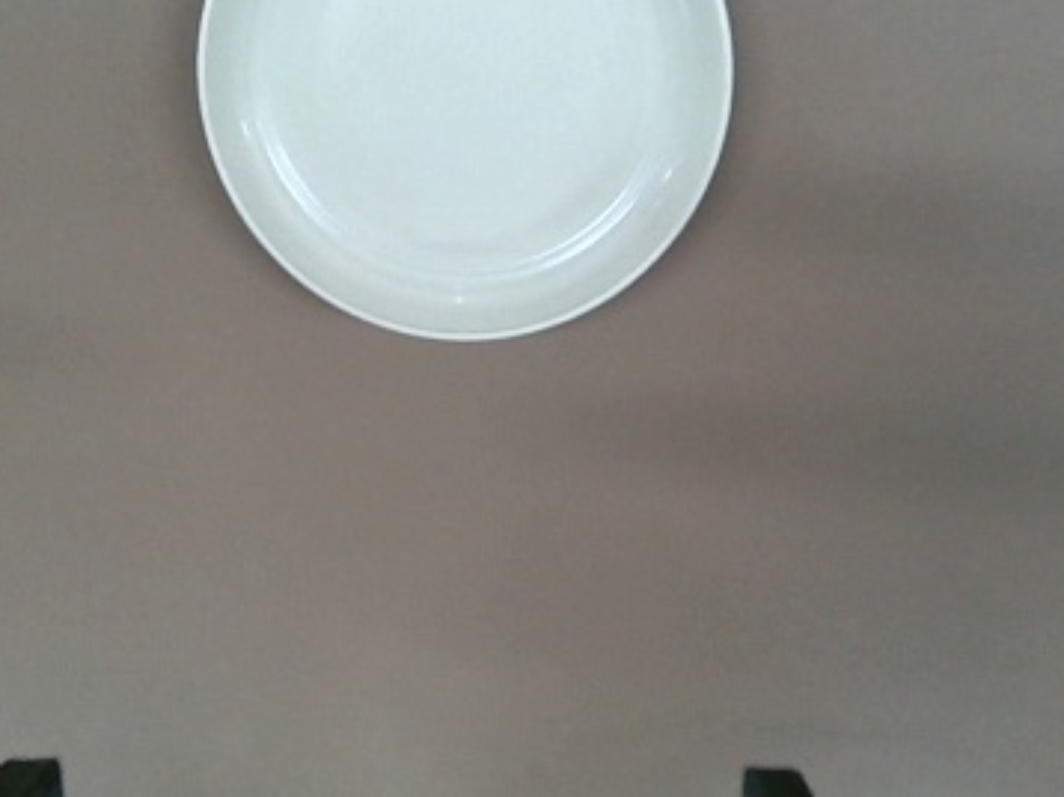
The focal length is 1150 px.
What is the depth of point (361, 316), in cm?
46.3
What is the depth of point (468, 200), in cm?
46.4
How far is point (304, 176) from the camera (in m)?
0.456
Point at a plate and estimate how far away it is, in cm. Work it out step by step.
Position in the image: (465, 40)
Edges: (200, 68), (729, 68)
Size in pixels = 729 − 200 = 529 px
Real size ≈ 19.5 cm
Depth = focal length × real size / size in pixels = 1150 × 19.5 / 529 = 42.4 cm
